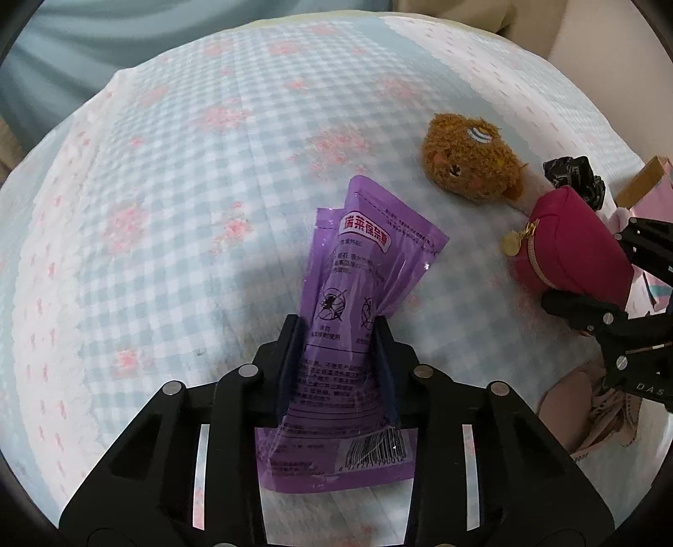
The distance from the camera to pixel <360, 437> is 9.5 centimeters.
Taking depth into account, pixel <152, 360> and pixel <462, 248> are 21.3 centimeters apart.
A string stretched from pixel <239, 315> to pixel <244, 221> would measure 6.0 centimeters.
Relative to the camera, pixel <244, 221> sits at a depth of 15.8 centimeters.
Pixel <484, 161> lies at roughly 14.3 centimeters from the camera.
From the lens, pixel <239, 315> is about 13.7 centimeters away.
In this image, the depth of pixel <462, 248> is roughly 15.7 centimeters.
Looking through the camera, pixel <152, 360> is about 12.3 centimeters away.
